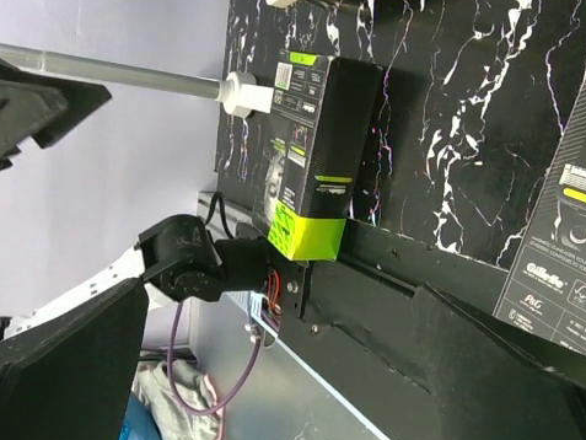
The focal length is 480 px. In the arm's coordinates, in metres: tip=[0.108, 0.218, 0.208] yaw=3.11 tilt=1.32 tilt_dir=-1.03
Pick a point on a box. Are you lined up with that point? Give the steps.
Box: at (326, 94)
Going straight down, the gripper lands at: (568, 286)
Error right in the image ≈ -0.194 m
Error up in the image ≈ 0.152 m
Image right, in the arm's axes = (cos(yaw), sin(yaw)) = (cos(3.11), sin(3.11)) = (-1.000, 0.032)
Image up, in the arm's axes = (-sin(yaw), cos(yaw)) = (-0.032, -1.000)
Move = error right × image right + error up × image up = -0.194 × (-1.000, 0.032) + 0.152 × (-0.032, -1.000) = (0.189, -0.158) m
New position = tip + move = (0.108, 0.218) + (0.189, -0.158) = (0.297, 0.060) m
Length of the move = √(0.189² + (-0.158)²) = 0.246 m
Lined up (within 0.02 m)? 0.246 ≥ 0.02, so no
